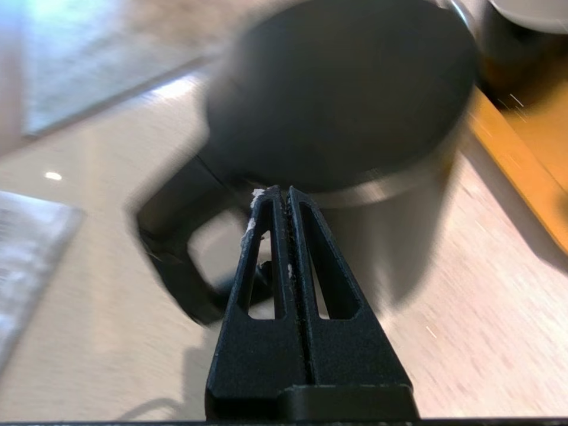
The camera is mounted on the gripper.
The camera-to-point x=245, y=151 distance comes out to 6.0 inches.
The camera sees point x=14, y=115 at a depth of 73.5 inches.
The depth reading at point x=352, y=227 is 6.4 inches.
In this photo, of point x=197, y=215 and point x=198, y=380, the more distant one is point x=198, y=380.
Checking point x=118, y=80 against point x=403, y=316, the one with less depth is point x=403, y=316.
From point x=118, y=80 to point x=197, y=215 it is 77.0 inches.
